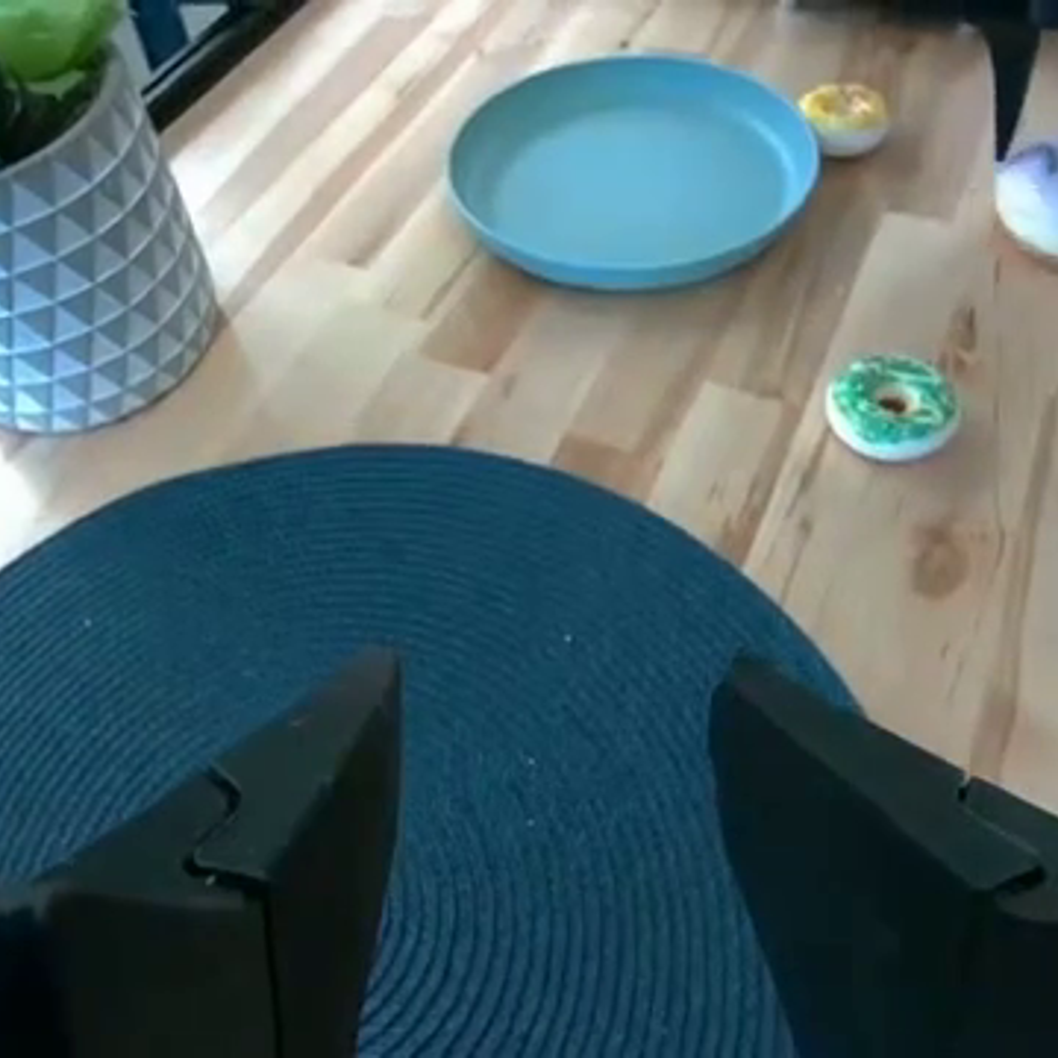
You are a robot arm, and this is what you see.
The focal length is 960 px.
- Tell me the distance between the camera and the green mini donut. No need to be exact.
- 0.39 metres
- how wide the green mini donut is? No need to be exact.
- 0.05 metres
